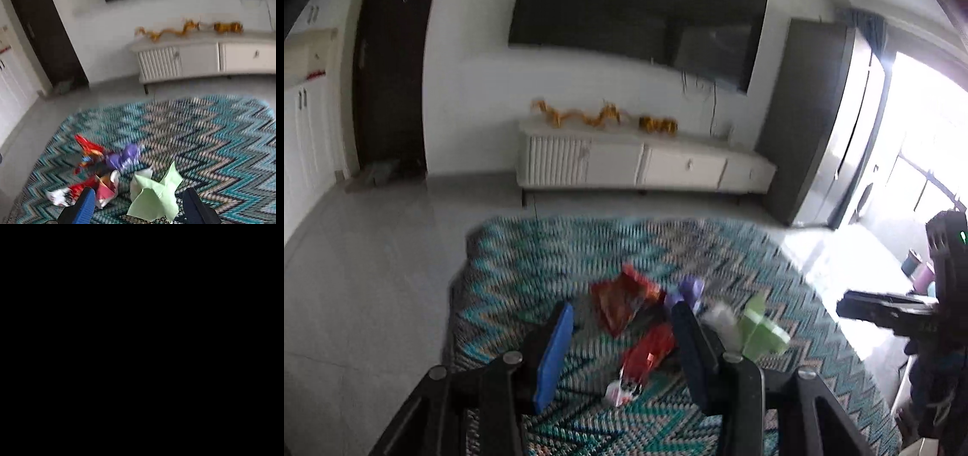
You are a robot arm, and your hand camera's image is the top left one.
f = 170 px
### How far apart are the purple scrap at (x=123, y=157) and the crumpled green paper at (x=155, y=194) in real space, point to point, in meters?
roughly 0.108m

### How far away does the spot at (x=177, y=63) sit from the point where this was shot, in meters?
roughly 1.233m

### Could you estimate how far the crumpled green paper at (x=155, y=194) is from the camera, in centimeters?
roughly 20.8cm

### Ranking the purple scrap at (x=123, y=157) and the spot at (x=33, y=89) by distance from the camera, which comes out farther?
the spot at (x=33, y=89)

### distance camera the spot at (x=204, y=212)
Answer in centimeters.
roughly 7.8cm

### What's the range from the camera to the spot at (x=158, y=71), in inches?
roughly 50.9in

